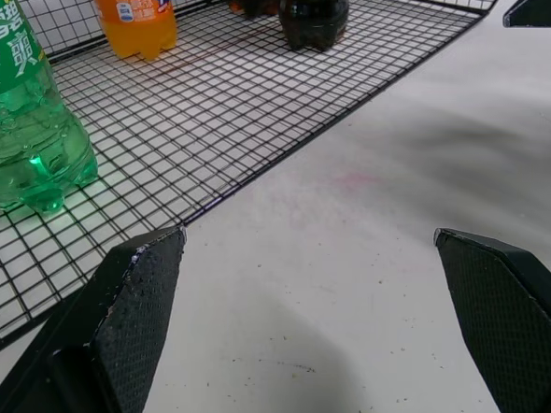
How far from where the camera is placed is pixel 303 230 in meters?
0.18

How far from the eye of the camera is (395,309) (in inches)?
5.86

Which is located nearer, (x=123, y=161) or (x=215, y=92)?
(x=123, y=161)

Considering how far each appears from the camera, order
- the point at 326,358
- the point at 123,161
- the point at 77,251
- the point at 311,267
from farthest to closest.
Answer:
the point at 123,161, the point at 77,251, the point at 311,267, the point at 326,358

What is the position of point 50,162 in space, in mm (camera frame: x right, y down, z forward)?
(-123, -24, 200)

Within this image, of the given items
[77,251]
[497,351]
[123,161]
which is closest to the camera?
[497,351]

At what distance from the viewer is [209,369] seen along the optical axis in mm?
139

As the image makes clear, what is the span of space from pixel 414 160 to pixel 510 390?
16.3 centimetres

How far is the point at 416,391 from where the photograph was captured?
12.5 cm

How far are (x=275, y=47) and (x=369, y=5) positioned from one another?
145 mm

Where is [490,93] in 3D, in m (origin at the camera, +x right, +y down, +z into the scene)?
(0.154, -0.081, 0.261)

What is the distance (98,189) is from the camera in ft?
0.76

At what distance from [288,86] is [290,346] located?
21.9 centimetres

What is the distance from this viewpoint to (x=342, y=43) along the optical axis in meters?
0.35

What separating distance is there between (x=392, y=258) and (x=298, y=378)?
6.9cm

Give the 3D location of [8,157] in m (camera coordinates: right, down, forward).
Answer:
(-0.135, -0.025, 0.186)

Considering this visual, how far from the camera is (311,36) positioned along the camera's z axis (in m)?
0.34

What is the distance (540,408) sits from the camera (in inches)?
2.44

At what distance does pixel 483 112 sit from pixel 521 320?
8.64 inches

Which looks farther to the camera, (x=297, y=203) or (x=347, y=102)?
(x=347, y=102)

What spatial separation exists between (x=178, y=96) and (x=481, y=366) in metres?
0.29

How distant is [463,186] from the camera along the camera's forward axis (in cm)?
19.5

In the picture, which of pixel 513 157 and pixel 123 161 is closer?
pixel 513 157
